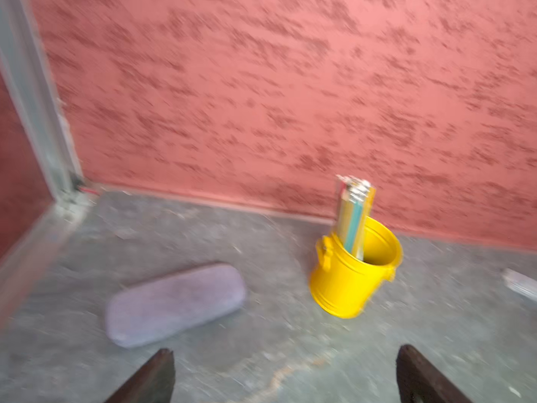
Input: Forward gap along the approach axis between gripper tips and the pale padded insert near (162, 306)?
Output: ~6.2in
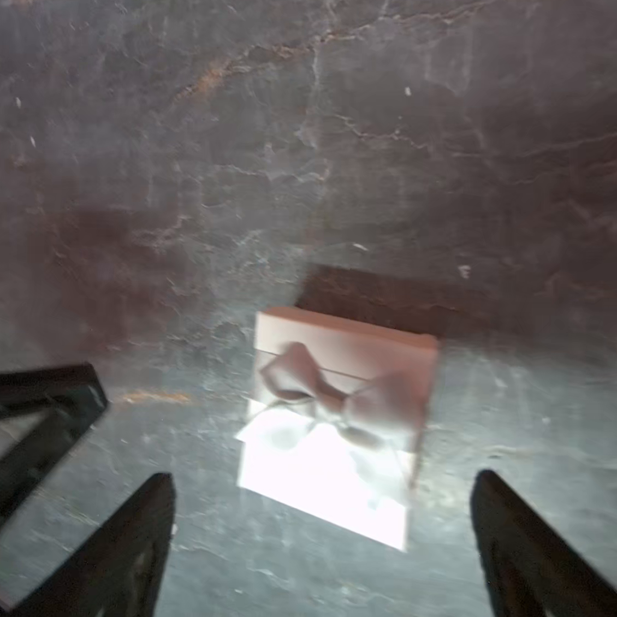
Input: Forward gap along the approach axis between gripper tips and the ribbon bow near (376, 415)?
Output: ~1.6in
